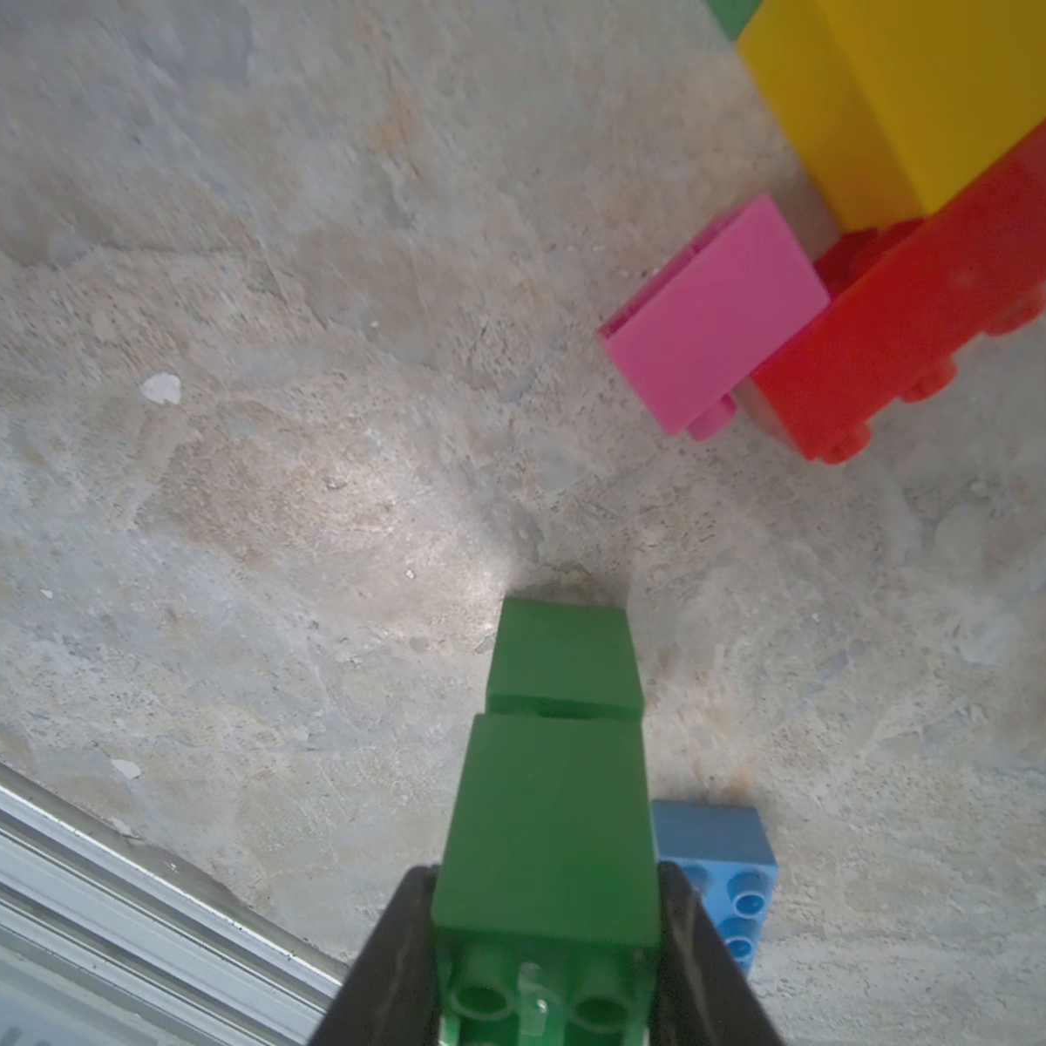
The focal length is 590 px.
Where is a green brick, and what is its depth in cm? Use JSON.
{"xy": [548, 920], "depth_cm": 7.7}
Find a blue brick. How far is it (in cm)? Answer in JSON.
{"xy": [711, 840], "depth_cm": 15.2}
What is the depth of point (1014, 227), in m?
0.079
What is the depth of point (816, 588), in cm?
13.5
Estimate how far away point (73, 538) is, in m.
0.137
